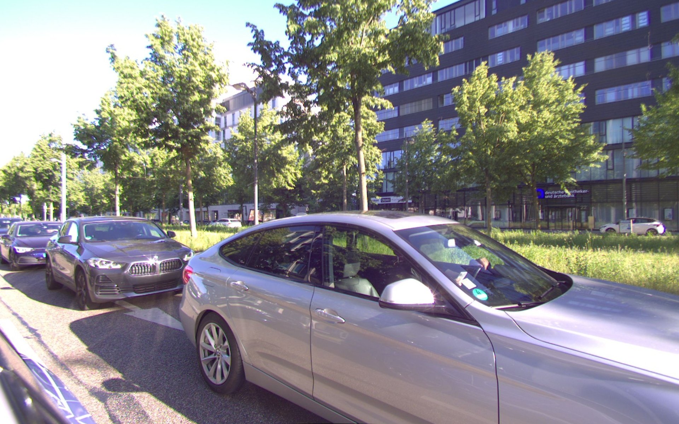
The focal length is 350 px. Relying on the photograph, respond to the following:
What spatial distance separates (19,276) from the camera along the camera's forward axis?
9.63 metres

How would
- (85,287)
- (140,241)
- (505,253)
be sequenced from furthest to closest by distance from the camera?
(140,241), (85,287), (505,253)

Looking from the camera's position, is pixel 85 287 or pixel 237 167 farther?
pixel 237 167

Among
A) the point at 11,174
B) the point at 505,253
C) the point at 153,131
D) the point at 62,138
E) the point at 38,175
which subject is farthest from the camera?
the point at 11,174

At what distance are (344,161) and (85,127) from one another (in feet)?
53.5

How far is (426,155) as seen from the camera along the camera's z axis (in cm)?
3284

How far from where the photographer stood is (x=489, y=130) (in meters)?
17.6

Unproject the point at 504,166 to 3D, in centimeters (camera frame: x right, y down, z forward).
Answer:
(1303, -329, 2706)

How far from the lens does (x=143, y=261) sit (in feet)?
18.6

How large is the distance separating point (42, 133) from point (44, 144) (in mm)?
1531

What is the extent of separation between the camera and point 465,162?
1854cm

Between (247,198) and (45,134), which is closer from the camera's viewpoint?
(45,134)

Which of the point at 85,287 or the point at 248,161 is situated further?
the point at 248,161

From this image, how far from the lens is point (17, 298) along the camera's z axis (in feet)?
22.2

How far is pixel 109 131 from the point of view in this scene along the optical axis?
22075 millimetres

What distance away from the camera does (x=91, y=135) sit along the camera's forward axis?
21.7m

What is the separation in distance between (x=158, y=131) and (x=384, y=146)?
130 ft

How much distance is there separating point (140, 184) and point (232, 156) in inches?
1008

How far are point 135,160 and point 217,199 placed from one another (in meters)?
37.9

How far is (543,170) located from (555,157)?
200cm

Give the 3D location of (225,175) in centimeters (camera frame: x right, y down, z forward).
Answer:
(-1280, -408, 4134)

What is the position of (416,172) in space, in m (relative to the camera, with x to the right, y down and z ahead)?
(7.30, -3.26, 31.29)

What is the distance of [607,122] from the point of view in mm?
35313
